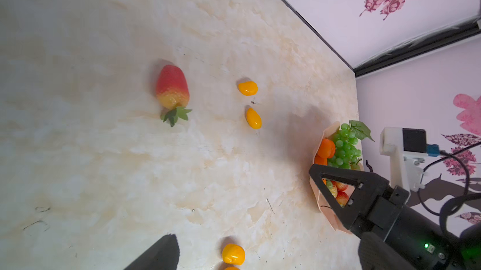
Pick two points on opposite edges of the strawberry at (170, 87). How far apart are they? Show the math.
Physical size ≈ 6.8 cm
Edges: (165, 65), (178, 117)
Apparent size = √((178 − 165)² + (117 − 65)²) = 54 px
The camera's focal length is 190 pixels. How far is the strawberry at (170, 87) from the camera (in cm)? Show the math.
Distance from the camera = focal length × physical size ÷ apparent size = 190 × 6.8 ÷ 54 = 23.9 cm
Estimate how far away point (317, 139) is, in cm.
53.2
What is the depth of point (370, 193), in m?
0.211
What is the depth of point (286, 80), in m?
0.466
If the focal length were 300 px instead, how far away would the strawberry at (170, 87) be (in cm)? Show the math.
Distance from the camera = focal length × physical size ÷ apparent size = 300 × 6.8 ÷ 54 = 37.8 cm
